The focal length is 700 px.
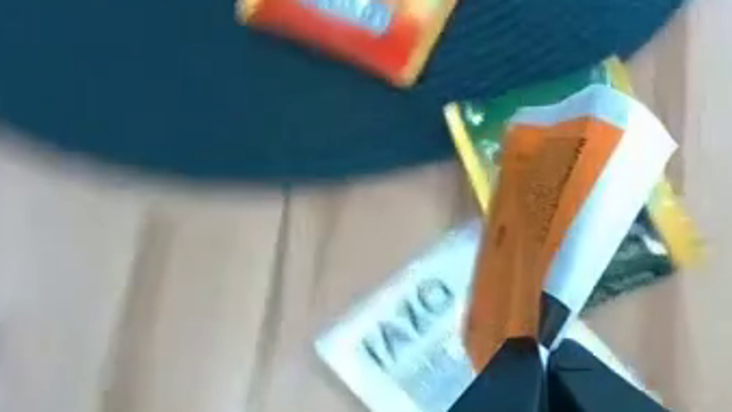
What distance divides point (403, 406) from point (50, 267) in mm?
118

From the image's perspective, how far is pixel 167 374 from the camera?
0.224 m

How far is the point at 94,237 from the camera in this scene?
9.42 inches

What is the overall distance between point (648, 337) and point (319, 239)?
4.37 inches

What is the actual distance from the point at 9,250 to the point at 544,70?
0.598 ft

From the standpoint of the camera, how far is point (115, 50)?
25.7 cm

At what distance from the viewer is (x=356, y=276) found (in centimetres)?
22.8

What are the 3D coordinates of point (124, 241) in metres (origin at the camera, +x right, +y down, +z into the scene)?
(-0.075, 0.012, 0.238)

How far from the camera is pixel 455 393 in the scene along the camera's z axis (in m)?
0.212

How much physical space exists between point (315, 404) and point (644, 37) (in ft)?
0.551

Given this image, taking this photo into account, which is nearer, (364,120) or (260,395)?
(260,395)

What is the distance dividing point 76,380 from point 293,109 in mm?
107

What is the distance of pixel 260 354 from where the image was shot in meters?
0.223

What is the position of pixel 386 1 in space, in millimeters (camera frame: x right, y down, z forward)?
(8, -70, 250)

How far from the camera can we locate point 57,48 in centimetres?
25.9

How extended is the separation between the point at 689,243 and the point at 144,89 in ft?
0.619

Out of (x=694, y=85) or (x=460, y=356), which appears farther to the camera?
(x=694, y=85)

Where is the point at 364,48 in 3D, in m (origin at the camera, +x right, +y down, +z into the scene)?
(0.001, -0.053, 0.246)

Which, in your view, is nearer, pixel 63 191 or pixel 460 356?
pixel 460 356

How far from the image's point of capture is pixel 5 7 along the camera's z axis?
26.5 centimetres

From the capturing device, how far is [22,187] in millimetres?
246
